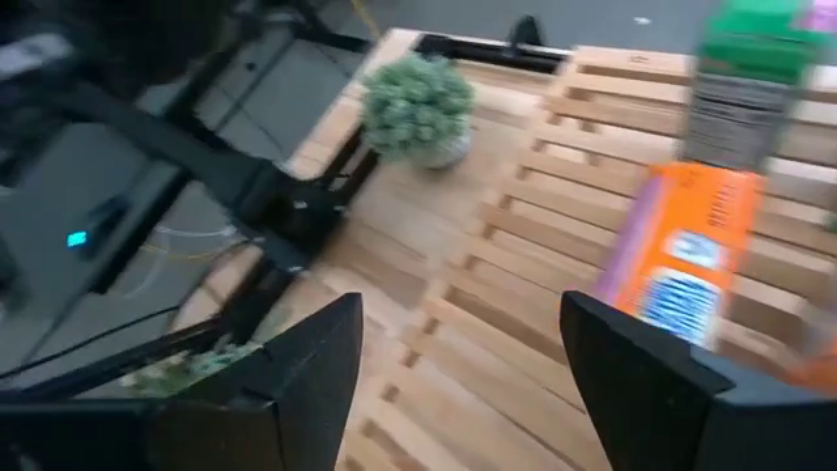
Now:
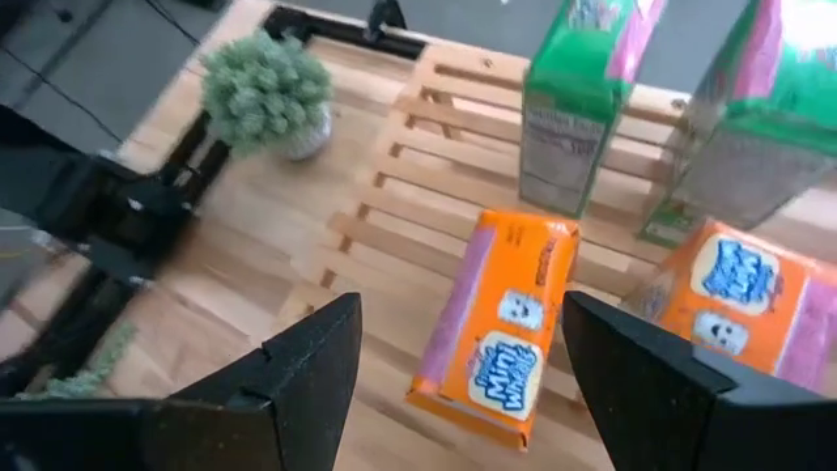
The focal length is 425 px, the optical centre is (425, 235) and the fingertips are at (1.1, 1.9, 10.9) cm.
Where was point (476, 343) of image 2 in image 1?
[643, 277]
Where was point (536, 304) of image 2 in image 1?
[711, 243]
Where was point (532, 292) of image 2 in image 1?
[706, 232]
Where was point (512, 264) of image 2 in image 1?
[683, 207]
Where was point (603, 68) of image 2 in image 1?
[795, 19]
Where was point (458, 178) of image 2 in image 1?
[607, 171]
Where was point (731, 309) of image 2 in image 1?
out of view
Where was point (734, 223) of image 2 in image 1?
out of view
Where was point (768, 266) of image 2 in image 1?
out of view
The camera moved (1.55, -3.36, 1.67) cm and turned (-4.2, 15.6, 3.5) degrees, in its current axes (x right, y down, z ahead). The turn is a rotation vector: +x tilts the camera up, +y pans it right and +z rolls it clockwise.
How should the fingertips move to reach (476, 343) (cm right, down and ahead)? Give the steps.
In image 1: (643, 277)
Lens distortion: small
With the camera's turn undone = (643, 277) rotated by (4.2, -15.6, -3.5) degrees = (512, 234)
Disparity in y = 234 − 343 = -109 px
Pixels from centre = 234 − 235 = -1 px
Depth = (focal length × move down − pixels from centre × move ahead) / disparity = (425 × (-3.36) − (-1) × 1.67) / (-109) = (-1428 − (-1.67)) / (-109) = -1426.33 / (-109) = 13.1 cm
Right of the camera = (x − centre x) × depth / focal length = (476 − 425) × 13.1 / 425 = 1.6 cm
Down from the camera = (y − centre y) × depth / focal length = (343 − 235) × 13.1 / 425 = 3.3 cm
Offset = (right, down, depth) − fingertips = (1.6, 3.3, 13.1) − (1.1, 1.9, 10.9) = (0.5, 1.4, 2.2) cm
Between the fingers? no
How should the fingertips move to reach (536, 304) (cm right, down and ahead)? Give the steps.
In image 1: (711, 243)
Lens distortion: small
With the camera's turn undone = (711, 243) rotated by (4.2, -15.6, -3.5) degrees = (565, 201)
Disparity in y = 201 − 304 = -103 px
Pixels from centre = 201 − 235 = -34 px
Depth = (focal length × move down − pixels from centre × move ahead) / disparity = (425 × (-3.36) − (-34) × 1.67) / (-103) = (-1428 − (-56.78)) / (-103) = -1371.22 / (-103) = 13.3 cm
Right of the camera = (x − centre x) × depth / focal length = (536 − 425) × 13.3 / 425 = 3.5 cm
Down from the camera = (y − centre y) × depth / focal length = (304 − 235) × 13.3 / 425 = 2.2 cm
Offset = (right, down, depth) − fingertips = (3.5, 2.2, 13.3) − (1.1, 1.9, 10.9) = (2.4, 0.3, 2.4) cm
Between the fingers? no
